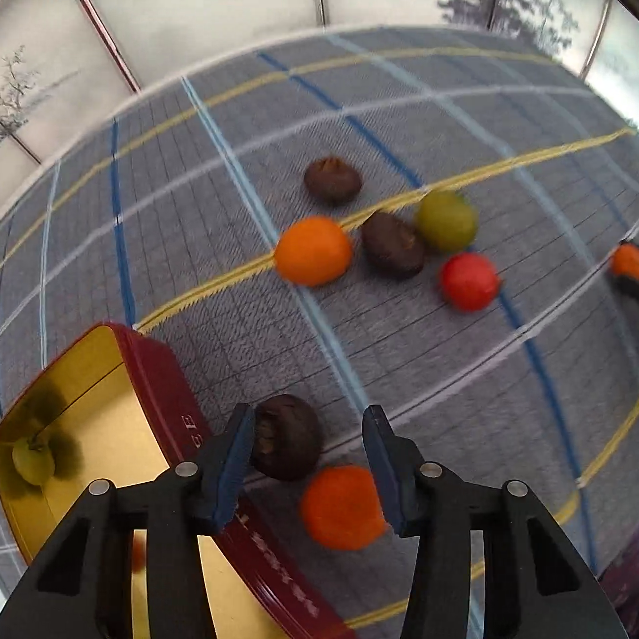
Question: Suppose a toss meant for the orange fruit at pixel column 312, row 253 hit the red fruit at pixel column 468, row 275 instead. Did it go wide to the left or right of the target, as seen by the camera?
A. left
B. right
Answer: B

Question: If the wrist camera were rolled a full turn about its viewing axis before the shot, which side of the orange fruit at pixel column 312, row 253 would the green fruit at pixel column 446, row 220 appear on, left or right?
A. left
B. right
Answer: B

